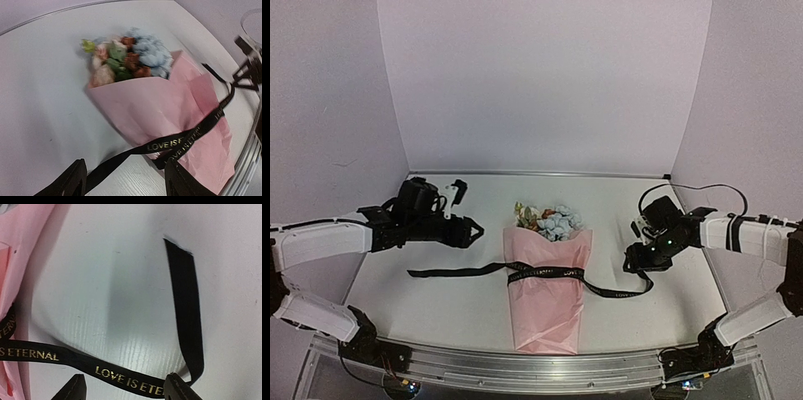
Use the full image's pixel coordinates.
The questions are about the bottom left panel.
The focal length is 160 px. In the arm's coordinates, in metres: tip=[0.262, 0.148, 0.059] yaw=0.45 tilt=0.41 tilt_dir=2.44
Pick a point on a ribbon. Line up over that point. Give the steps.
Ribbon: pixel (128, 375)
Going straight down, the gripper lands at: (137, 346)
Error right in the picture ≈ -0.010 m
Error up in the picture ≈ -0.035 m
Picture right, in the arm's axes = (cos(yaw), sin(yaw)) = (cos(0.45), sin(0.45)) = (0.900, 0.435)
Picture up, in the arm's axes = (-sin(yaw), cos(yaw)) = (-0.435, 0.900)
Move = error right × picture right + error up × picture up = -0.010 × (0.900, 0.435) + (-0.035) × (-0.435, 0.900) = (0.006, -0.036) m
New position = tip + move = (0.262, 0.148) + (0.006, -0.036) = (0.268, 0.112) m
Length of the move = √(0.006² + (-0.036)²) = 0.036 m
Already lined up (within 0.02 m)? 0.036 ≥ 0.02, so no
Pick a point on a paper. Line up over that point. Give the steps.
Paper: pixel (8, 283)
Going straight down, the gripper lands at: (137, 346)
Error right in the picture ≈ -0.125 m
Error up in the picture ≈ 0.067 m
Picture right, in the arm's axes = (cos(yaw), sin(yaw)) = (cos(0.45), sin(0.45)) = (0.900, 0.435)
Picture up, in the arm's axes = (-sin(yaw), cos(yaw)) = (-0.435, 0.900)
Move = error right × picture right + error up × picture up = -0.125 × (0.900, 0.435) + 0.067 × (-0.435, 0.900) = (-0.142, 0.006) m
New position = tip + move = (0.262, 0.148) + (-0.142, 0.006) = (0.120, 0.154) m
Length of the move = √((-0.142)² + 0.006²) = 0.142 m
Already lined up (within 0.02 m)? 0.142 ≥ 0.02, so no
